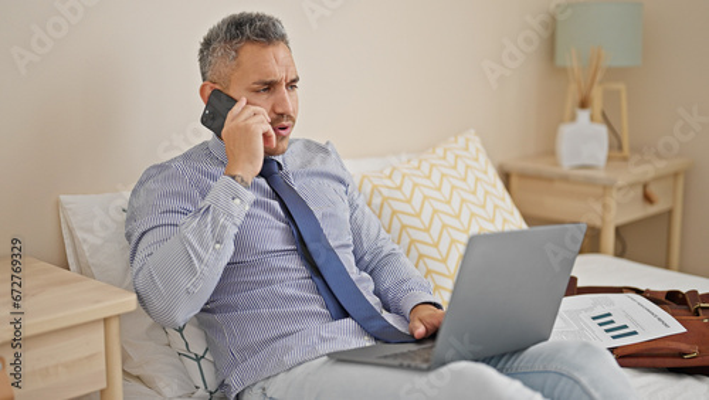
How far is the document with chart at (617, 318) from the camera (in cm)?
167.4
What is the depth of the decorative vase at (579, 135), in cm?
264.8
